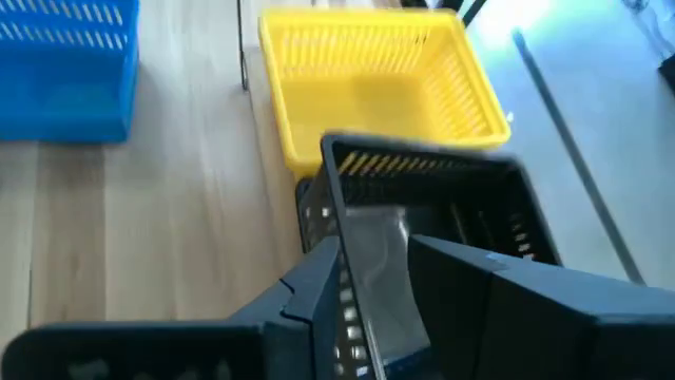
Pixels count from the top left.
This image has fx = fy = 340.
from the camera's view, the blue basket at <69, 41> is, relative to the yellow basket at <375, 73>, on the left.
Going from the yellow basket at <375, 73> to the black basket at <462, 193> in camera left/right, up/down and forward/back terms: 78 millimeters right, 125 millimeters down and 36 millimeters back.
Considering only the image's vertical axis, the way the black basket at <462, 193> lies from the blue basket at <69, 41> is down.
